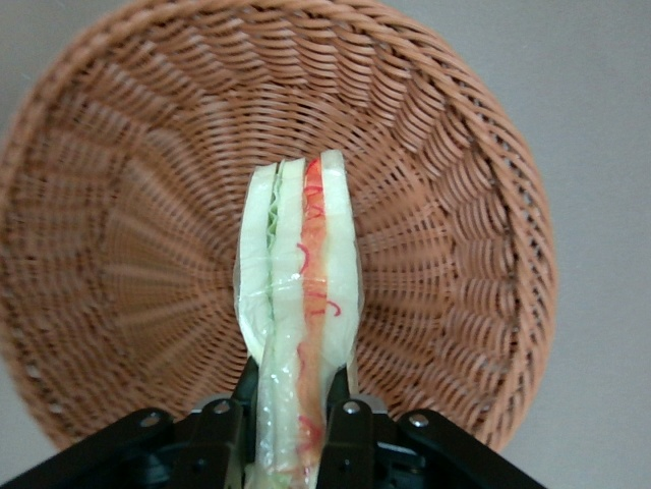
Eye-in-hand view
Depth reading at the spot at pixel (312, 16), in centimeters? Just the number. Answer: 17.9
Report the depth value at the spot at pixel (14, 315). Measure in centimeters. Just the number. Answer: 22.1
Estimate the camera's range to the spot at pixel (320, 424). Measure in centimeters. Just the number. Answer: 13.4
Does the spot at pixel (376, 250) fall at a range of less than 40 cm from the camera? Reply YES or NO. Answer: YES
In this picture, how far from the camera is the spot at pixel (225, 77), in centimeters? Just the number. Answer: 21.6
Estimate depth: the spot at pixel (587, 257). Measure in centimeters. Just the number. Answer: 22.5
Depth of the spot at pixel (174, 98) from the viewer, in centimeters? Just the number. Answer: 22.2
